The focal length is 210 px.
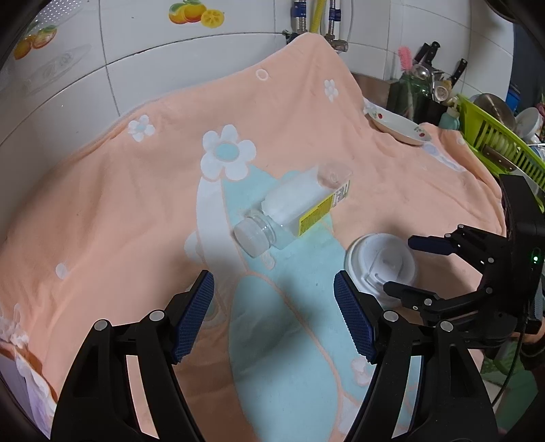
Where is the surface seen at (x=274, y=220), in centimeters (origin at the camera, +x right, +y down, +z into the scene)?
(0.1, 0.1, 21.7)

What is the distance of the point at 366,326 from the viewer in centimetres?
7.0

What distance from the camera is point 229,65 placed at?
0.923 feet

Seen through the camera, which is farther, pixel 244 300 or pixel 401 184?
pixel 401 184

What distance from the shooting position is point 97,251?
200 mm

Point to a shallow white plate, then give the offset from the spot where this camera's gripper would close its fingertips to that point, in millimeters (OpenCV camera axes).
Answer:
(400,127), offset (357, -294, 341)

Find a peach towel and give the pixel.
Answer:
[112, 190]

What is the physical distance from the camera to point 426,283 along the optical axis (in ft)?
0.63

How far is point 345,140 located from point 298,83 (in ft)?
0.47

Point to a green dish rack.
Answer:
(503,146)

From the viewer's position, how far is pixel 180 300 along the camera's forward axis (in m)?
0.09

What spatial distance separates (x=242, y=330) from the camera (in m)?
0.17

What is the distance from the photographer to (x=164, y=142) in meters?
0.23

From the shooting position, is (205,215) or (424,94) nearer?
(205,215)

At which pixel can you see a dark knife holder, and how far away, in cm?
(429, 102), 46.4 cm

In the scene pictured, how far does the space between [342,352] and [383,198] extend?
0.22 metres

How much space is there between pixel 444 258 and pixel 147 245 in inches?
15.23

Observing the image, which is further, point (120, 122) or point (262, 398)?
point (120, 122)

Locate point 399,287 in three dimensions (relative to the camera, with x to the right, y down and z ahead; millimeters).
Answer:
(113, 60, 157)

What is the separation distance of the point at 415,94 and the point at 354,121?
0.36m

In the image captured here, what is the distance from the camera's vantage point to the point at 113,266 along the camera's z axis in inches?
8.05
